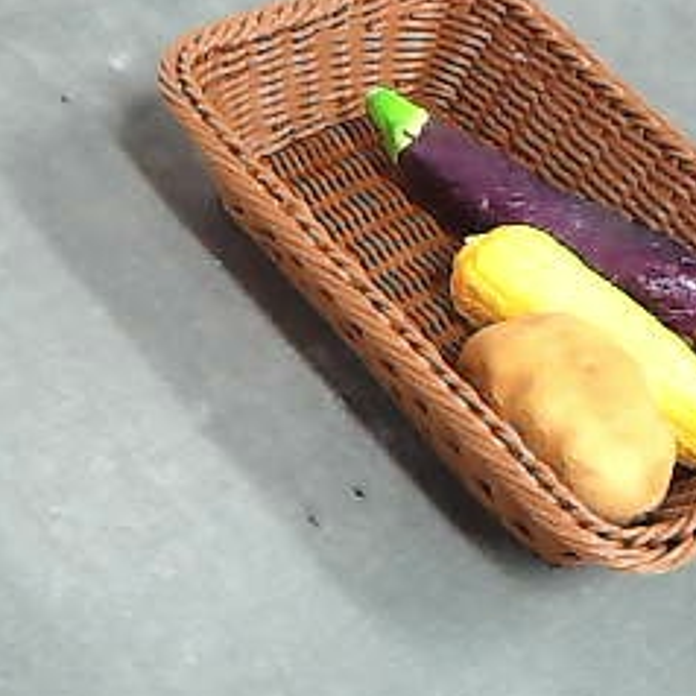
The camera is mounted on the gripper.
What's your best estimate of how long the potato @ (560,381) is? A rough figure will do. Answer: 3 inches
camera to the potato @ (560,381) distance pls
A rough figure will do. Answer: 19 inches
